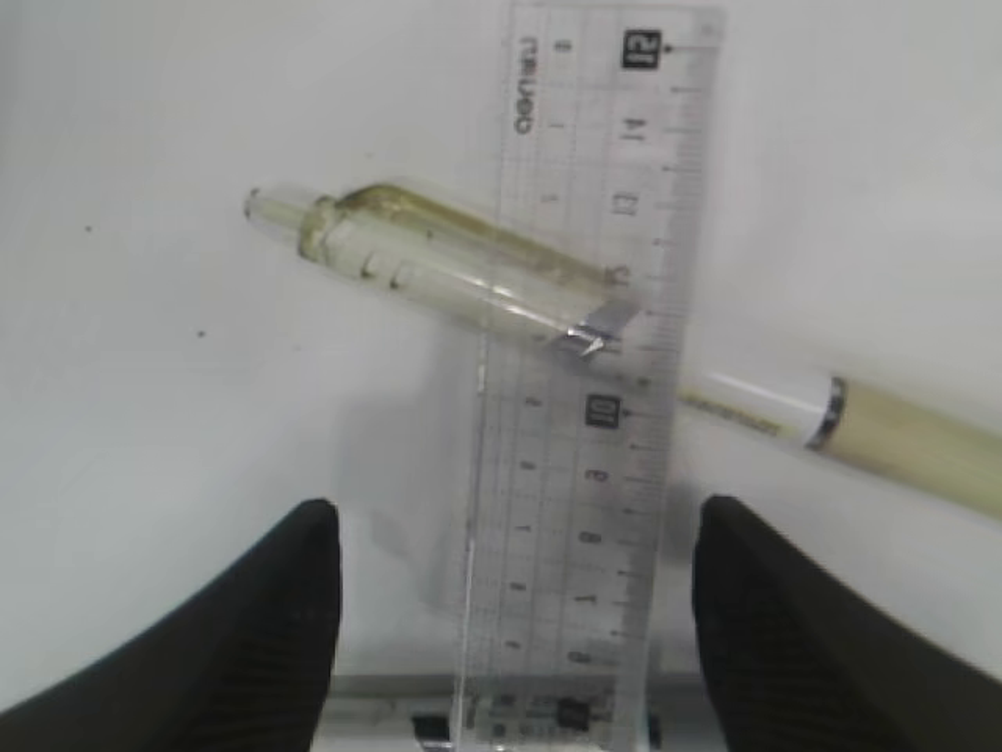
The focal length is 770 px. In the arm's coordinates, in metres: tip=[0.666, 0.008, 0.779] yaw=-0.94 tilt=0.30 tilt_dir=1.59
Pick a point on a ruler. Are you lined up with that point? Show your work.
Ruler: pixel (606, 85)
Going straight down, the gripper lands at: (531, 525)
Error right in the image: about 0.010 m
Error up in the image: about 0.072 m
Image right, in the arm's axes = (cos(yaw), sin(yaw)) = (cos(-0.94), sin(-0.94)) = (0.590, -0.808)
Image up, in the arm's axes = (-sin(yaw), cos(yaw)) = (0.808, 0.590)
Move = error right * image right + error up * image up = 0.010 * (0.590, -0.808) + 0.072 * (0.808, 0.590) = (0.064, 0.034) m
Goal = tip + move = (0.666, 0.008) + (0.064, 0.034) = (0.730, 0.042) m
Distance to move = sqrt(0.064^2 + 0.034^2) = 0.072 m
Lined up (within 0.02 m)? 0.072 >= 0.02, so no
